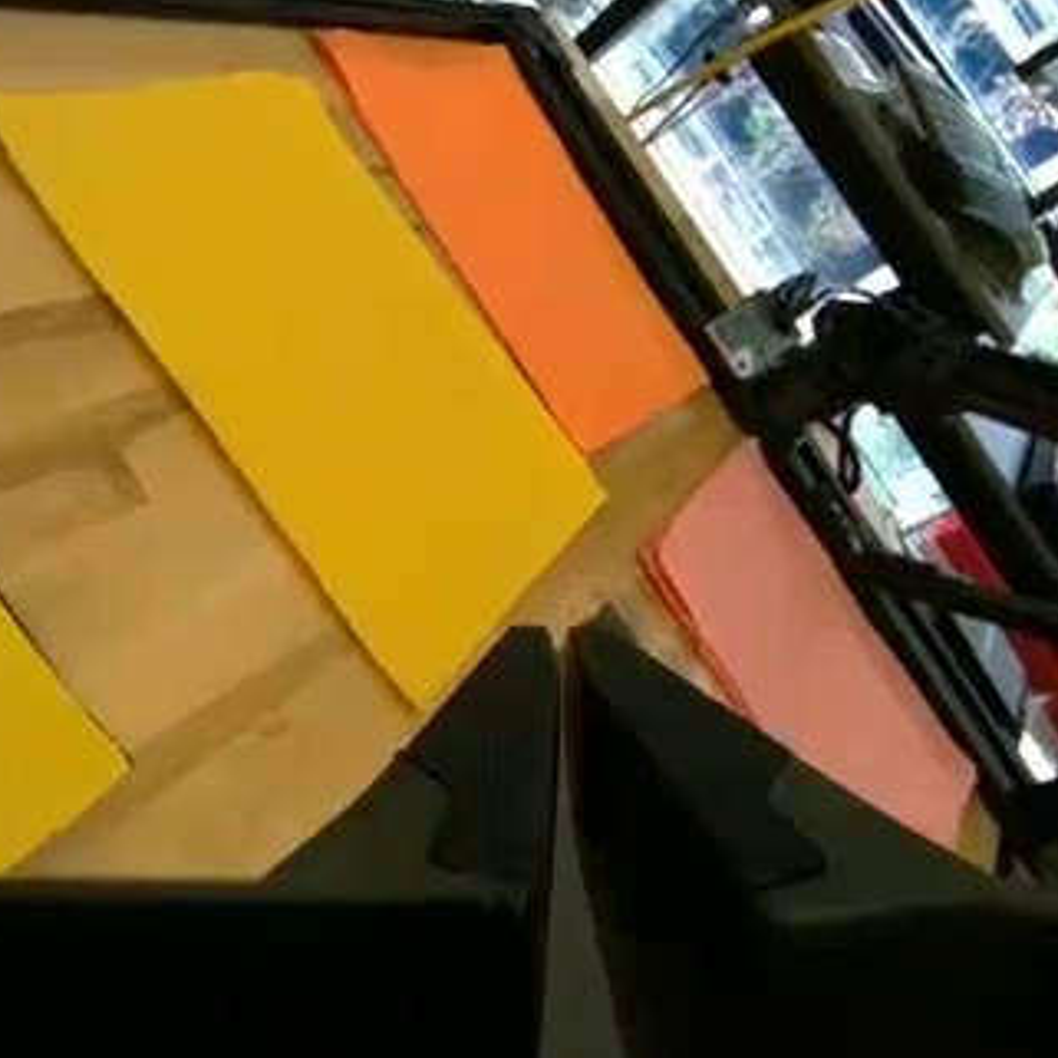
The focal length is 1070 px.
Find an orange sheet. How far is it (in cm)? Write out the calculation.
Pixel: (443, 100)
Edge pixels: (404, 38), (643, 421)
Size in pixels = sqrt((643 - 404)^2 + (421 - 38)^2) = 451 px
Real size ≈ 30.9 cm
Depth = focal length * real size / size in pixels = 1070 * 30.9 / 451 = 73.3 cm
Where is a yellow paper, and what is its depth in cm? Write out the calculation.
Pixel: (304, 318)
Edge pixels: (135, 92), (512, 601)
Size in pixels = sqrt((512 - 135)^2 + (601 - 92)^2) = 633 px
Real size ≈ 30.5 cm
Depth = focal length * real size / size in pixels = 1070 * 30.5 / 633 = 51.6 cm
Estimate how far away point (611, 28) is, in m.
2.23
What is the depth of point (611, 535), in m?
0.62
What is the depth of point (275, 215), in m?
0.54
